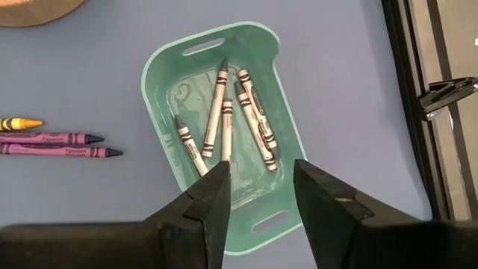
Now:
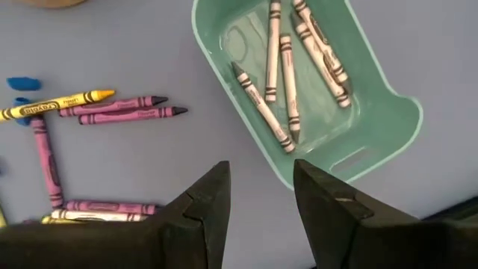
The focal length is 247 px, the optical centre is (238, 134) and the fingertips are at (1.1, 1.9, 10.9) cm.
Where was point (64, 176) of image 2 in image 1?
out of view
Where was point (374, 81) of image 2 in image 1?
[296, 151]
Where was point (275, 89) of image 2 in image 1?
[213, 146]
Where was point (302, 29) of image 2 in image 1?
[243, 98]
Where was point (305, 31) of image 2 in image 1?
[245, 100]
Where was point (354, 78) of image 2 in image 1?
[281, 147]
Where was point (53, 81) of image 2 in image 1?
out of view
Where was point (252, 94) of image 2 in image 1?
[190, 148]
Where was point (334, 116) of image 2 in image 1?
[262, 177]
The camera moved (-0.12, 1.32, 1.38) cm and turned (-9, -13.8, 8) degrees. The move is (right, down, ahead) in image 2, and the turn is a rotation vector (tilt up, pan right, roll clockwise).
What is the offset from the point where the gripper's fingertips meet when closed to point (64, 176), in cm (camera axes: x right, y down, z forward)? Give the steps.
Same point in image 1: out of view, so can't triangulate
Estimated depth: about 21.9 cm
Right of the camera: about -15.6 cm
Down from the camera: about 3.8 cm
From the fingertips = (right, down, depth) - fingertips = (-15.6, 3.8, 21.9) - (1.1, 1.9, 10.9) = (-16.7, 1.9, 11.0) cm
Is that point where the fingertips would close? no
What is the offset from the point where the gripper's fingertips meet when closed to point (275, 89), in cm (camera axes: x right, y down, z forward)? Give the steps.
Same point in image 1: (213, 146)
Lens distortion: small
Without the rotation = (213, 146) rotated by (9, 13.8, -8) degrees = (272, 106)
Parallax in y = 106 - 89 = 17 px
Pixels from centre = 106 - 134 = -28 px
Depth = (focal length * move down - pixels from centre * move ahead) / parallax = (247 * 1.32 - (-28) * 1.38) / 17 = (326.04 - (-38.64)) / 17 = 364.68 / 17 = 21.5 cm
Right of the camera = (x - centre x) * depth / focal length = (275 - 238) * 21.5 / 247 = 3.2 cm
Down from the camera = (y - centre y) * depth / focal length = (89 - 134) * 21.5 / 247 = -3.9 cm
From the fingertips = (right, down, depth) - fingertips = (3.2, -3.9, 21.5) - (1.1, 1.9, 10.9) = (2.1, -5.8, 10.6) cm
Is that point where the fingertips would close? no
